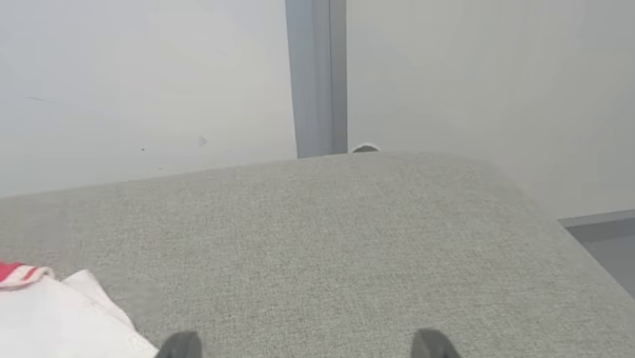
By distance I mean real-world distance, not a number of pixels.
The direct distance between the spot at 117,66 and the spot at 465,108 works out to 397 millimetres.
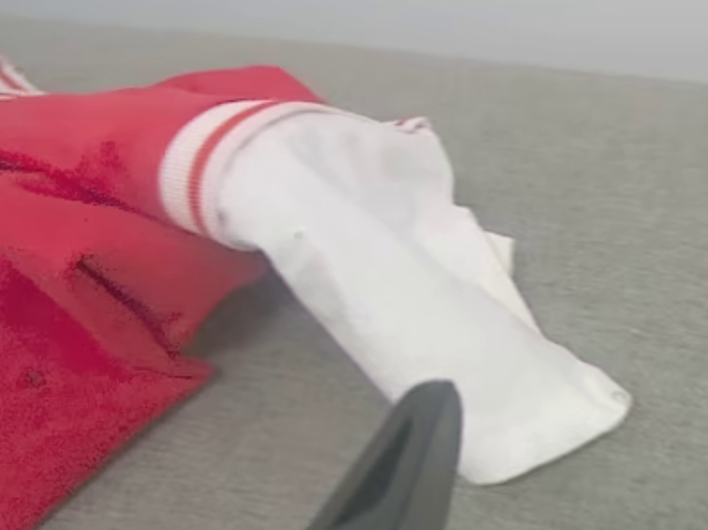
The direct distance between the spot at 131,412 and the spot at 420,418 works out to 168 millimetres.
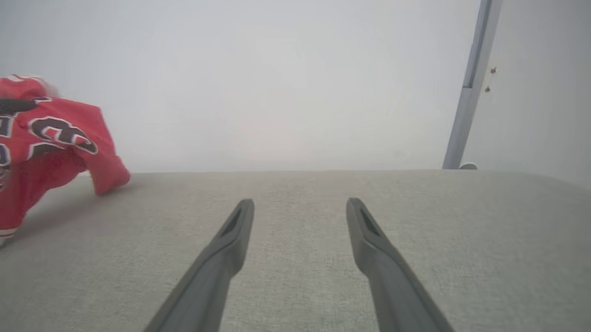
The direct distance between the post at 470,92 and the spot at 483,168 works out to 197 millimetres.
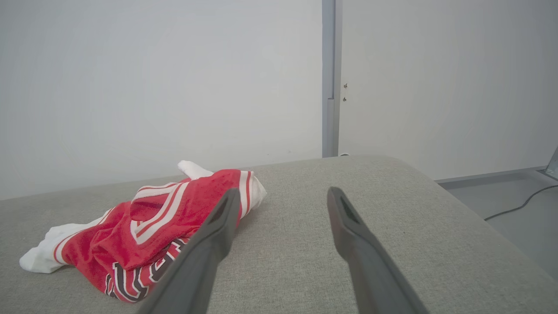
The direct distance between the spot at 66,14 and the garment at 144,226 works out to 539 millimetres.
